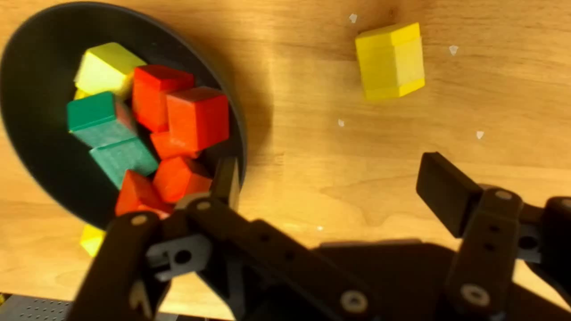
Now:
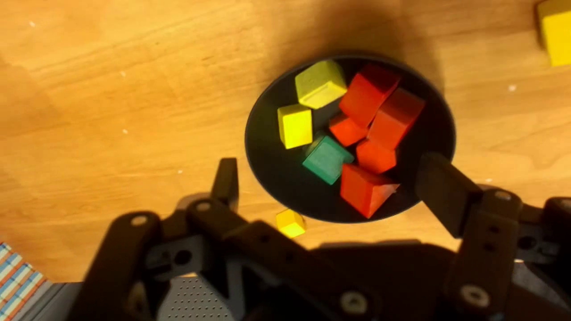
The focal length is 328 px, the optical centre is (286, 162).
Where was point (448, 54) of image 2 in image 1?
[276, 67]
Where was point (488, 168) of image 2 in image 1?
[318, 214]
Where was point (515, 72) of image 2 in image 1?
[343, 104]
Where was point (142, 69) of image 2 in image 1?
out of view
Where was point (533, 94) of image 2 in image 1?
[362, 135]
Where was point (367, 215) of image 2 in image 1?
hidden
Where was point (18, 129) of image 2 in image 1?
out of view
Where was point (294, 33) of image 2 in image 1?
out of view
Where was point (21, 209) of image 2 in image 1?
out of view
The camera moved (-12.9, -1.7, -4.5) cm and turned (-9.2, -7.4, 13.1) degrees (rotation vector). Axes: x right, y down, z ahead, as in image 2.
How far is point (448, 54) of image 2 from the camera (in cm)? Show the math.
In image 1: (276, 67)
Lens distortion: small
Corrected for the turn = (276, 67) rotated by (9.2, 7.4, -13.1) degrees = (290, 7)
Shift in x = 290 - 448 = -158 px
Pixels from centre = 290 - 286 = 4 px
Depth = (focal length * move right - pixels from centre * move ahead) / shift = (328 * (-12.9) - 4 * (-4.5)) / (-158) = (-4231.2 - (-18)) / (-158) = -4213.2 / (-158) = 26.7 cm
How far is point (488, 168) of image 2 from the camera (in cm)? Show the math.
In image 1: (318, 214)
Lens distortion: small
Corrected for the turn = (318, 214) rotated by (9.2, 7.4, -13.1) degrees = (366, 148)
Shift in x = 366 - 488 = -122 px
Pixels from centre = 366 - 286 = 80 px
Depth = (focal length * move right - pixels from centre * move ahead) / shift = (328 * (-12.9) - 80 * (-4.5)) / (-122) = (-4231.2 - (-360)) / (-122) = -3871.2 / (-122) = 31.7 cm
